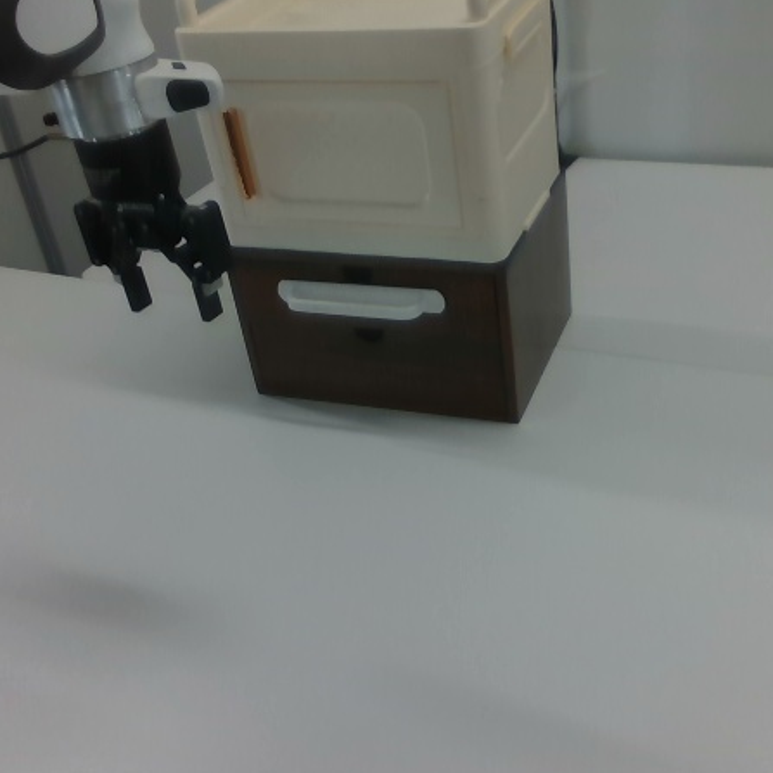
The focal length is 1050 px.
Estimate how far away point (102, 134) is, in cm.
80.4
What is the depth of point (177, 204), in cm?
86.3
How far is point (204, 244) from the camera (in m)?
0.85
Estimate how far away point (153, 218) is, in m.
0.87
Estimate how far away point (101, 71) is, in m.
0.79
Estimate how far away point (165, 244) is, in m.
0.87
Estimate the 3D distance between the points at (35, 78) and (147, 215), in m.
0.17
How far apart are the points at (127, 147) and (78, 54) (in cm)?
9.4
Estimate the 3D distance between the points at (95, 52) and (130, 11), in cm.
4.4
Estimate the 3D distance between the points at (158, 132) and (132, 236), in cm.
9.8
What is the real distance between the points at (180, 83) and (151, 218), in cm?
11.6
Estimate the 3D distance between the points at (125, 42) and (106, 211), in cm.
15.7
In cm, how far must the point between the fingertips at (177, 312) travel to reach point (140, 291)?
4.1
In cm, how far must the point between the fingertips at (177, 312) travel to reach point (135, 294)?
4.2
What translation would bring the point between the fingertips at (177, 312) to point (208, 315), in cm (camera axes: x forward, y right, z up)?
-3.0, 3.3, -0.5
